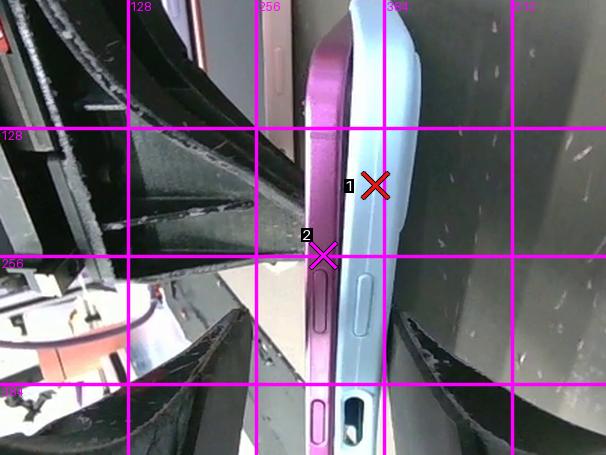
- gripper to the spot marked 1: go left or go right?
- Right.
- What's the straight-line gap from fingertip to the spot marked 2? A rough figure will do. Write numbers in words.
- Three centimetres.
